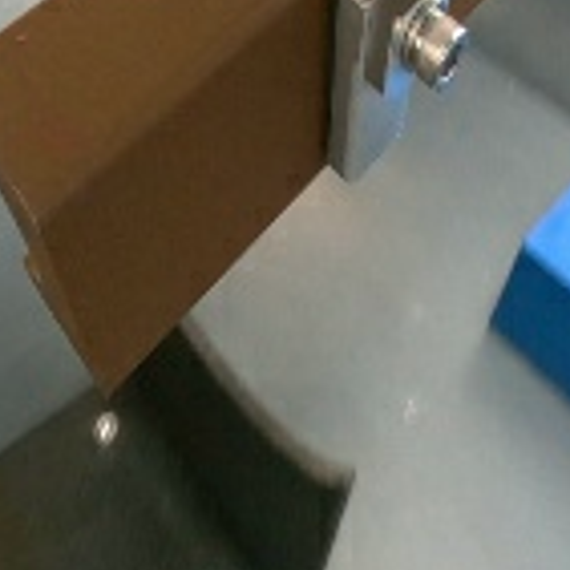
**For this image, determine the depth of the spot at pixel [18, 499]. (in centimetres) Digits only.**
25.6

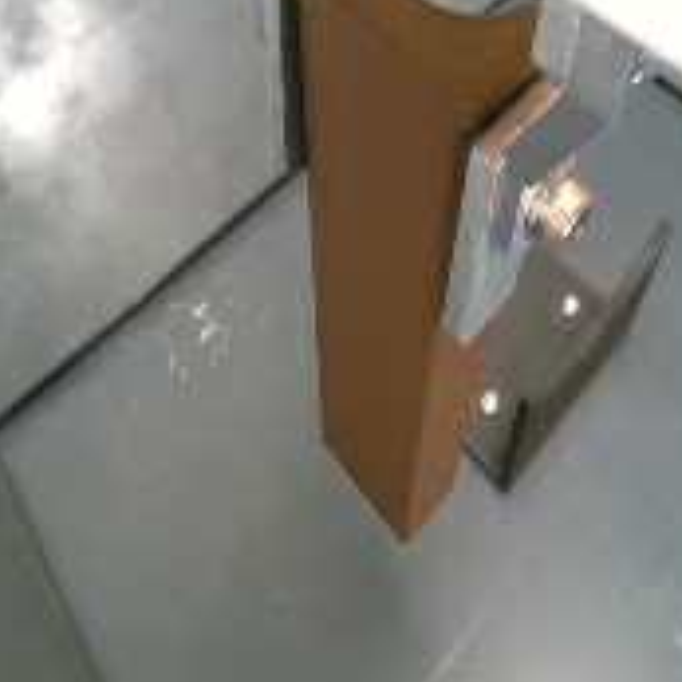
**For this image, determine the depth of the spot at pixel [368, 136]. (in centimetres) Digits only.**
13.1

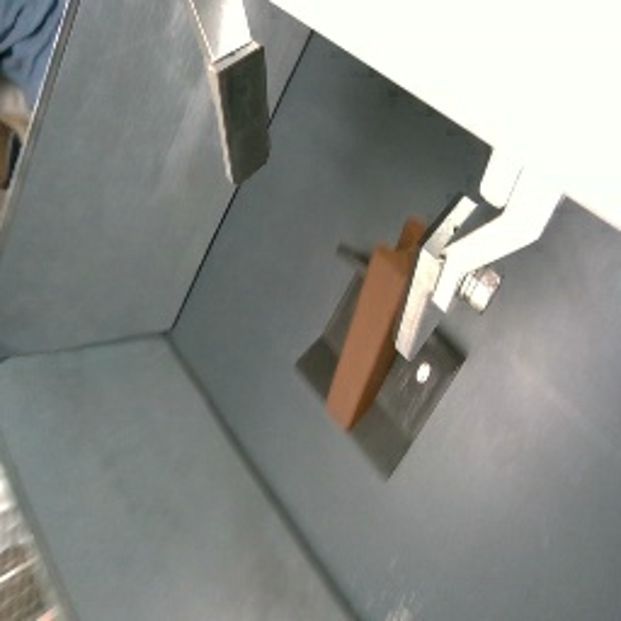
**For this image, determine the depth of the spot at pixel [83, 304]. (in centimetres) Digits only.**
47.3

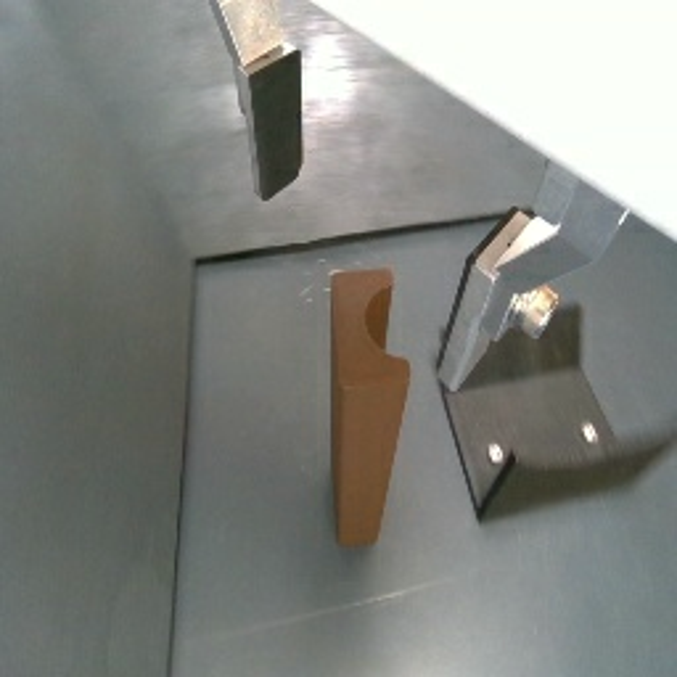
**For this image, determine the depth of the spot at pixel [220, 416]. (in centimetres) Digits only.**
32.9

